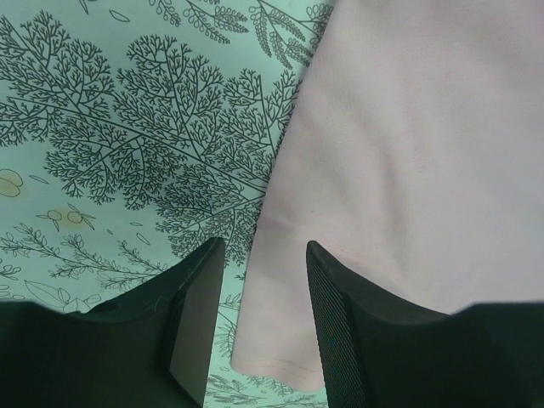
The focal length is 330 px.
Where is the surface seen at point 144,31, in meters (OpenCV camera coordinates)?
(-0.043, -0.063, 0.117)

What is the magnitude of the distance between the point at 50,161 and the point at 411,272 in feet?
0.651

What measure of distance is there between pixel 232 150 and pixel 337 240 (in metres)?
0.076

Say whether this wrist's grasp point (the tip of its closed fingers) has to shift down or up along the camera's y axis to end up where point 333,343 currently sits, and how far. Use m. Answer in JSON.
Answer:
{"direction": "down", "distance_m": 0.017}

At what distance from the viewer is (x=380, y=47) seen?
126 millimetres

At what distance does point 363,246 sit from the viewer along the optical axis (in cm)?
18.4

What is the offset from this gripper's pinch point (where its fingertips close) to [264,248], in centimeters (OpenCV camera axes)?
(0.1, 0.4, 3.0)

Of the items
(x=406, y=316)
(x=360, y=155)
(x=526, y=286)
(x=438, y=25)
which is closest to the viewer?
(x=406, y=316)

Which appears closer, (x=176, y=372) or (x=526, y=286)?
(x=176, y=372)

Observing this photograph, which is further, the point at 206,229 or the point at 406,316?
the point at 206,229

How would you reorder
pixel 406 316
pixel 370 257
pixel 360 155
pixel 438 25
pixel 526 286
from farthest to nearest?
pixel 526 286
pixel 370 257
pixel 360 155
pixel 438 25
pixel 406 316

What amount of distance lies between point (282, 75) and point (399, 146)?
63mm

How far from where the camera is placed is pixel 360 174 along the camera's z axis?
0.158m

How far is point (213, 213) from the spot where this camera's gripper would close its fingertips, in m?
0.032

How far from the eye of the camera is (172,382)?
0.238ft

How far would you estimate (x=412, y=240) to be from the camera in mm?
185

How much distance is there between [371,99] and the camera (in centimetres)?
13.8

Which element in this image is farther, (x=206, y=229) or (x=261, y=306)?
(x=261, y=306)

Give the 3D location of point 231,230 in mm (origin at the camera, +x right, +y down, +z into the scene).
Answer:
(-17, 12, 171)

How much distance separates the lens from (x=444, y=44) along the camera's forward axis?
128 millimetres

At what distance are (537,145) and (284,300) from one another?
154mm

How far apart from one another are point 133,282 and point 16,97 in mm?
106

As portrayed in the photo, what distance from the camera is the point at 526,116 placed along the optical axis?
0.485 feet

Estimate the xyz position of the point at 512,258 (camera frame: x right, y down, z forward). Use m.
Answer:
(0.150, 0.031, 0.200)

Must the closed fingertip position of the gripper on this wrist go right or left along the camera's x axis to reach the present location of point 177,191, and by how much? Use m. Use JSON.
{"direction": "left", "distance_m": 0.040}

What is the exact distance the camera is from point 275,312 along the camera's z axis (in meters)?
0.210
